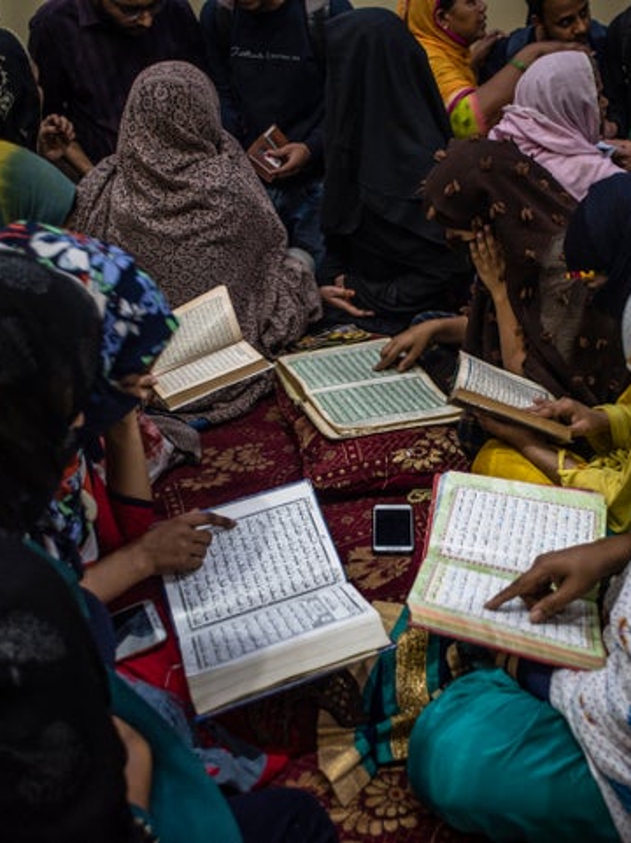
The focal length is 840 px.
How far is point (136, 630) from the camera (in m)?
1.49
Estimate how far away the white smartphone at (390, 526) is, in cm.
192.3
